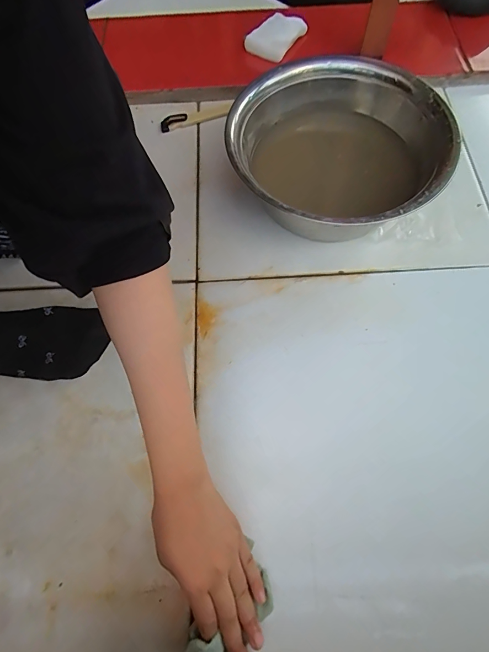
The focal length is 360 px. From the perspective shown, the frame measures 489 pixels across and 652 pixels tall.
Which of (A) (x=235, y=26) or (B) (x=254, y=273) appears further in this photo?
(A) (x=235, y=26)

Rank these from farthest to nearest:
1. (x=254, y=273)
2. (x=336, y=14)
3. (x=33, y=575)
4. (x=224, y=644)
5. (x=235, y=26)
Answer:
(x=235, y=26) > (x=336, y=14) > (x=254, y=273) > (x=33, y=575) > (x=224, y=644)

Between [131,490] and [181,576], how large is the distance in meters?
0.104

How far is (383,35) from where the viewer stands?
0.521 m

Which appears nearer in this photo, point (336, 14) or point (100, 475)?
point (100, 475)

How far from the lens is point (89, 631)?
1.080 feet

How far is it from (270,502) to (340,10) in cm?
82.6

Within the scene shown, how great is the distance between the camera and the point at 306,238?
0.472m

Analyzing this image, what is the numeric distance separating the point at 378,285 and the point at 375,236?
7.1 cm

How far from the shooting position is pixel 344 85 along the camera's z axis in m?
0.493

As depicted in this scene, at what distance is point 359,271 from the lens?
45.9cm

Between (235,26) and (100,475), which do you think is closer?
(100,475)

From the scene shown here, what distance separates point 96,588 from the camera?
342mm

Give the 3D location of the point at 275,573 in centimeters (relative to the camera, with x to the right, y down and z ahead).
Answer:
(2.9, 23.3, 33.9)

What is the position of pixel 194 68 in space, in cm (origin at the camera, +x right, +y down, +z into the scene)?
(-18.8, -96.8, 135.8)

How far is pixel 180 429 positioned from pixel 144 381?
0.166 ft

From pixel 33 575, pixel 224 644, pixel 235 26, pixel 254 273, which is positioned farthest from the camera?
pixel 235 26

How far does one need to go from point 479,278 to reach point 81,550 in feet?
1.783

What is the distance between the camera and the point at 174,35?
135.3cm

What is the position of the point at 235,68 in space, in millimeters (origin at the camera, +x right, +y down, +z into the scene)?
(-32, -903, 1264)

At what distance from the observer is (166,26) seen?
52.79 inches

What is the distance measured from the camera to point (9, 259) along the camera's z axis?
487mm

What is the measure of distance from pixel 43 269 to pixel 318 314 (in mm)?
298
